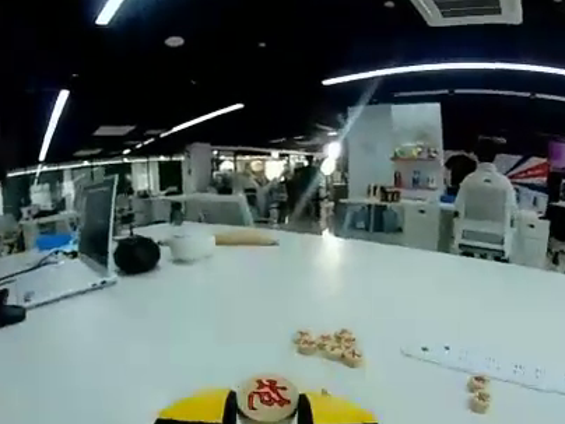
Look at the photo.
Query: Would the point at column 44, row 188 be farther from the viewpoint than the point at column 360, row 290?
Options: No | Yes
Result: Yes
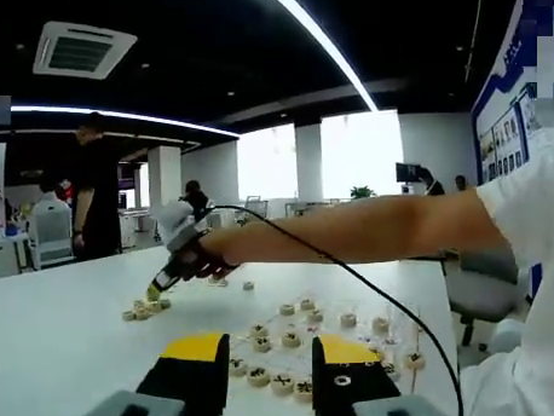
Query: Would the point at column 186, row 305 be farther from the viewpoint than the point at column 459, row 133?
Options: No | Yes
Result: No
